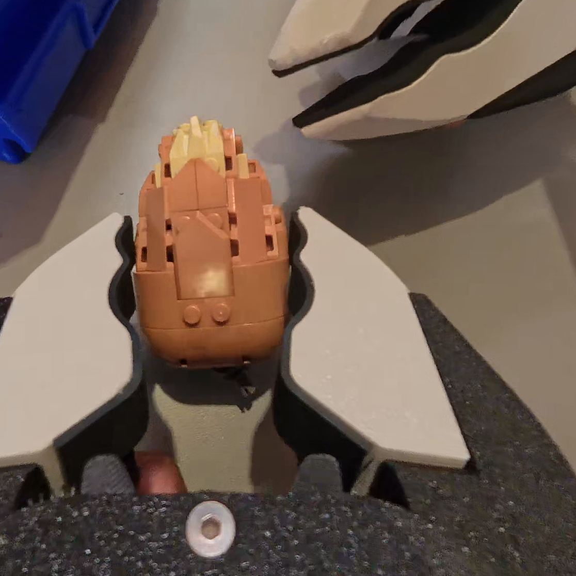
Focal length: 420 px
Seen from the camera, the surface at 206,255 lies at a depth of 10.9 centimetres.
The surface at 206,255 lies at a distance from the surface at 148,115 of about 12.2 centimetres.
The camera sees the surface at 410,430 at a depth of 7.2 centimetres.
From the lens, the surface at 477,277 is about 19.7 centimetres away.
